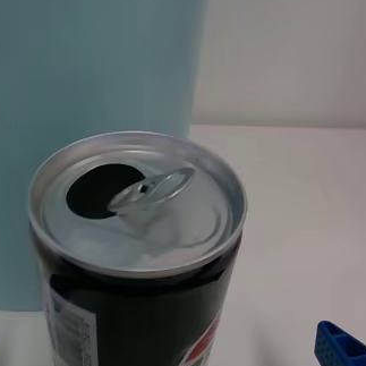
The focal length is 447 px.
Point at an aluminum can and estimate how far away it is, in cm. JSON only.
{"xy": [138, 290], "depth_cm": 9.4}
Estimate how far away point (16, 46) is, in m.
0.123
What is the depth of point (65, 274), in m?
0.097
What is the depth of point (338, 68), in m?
0.312
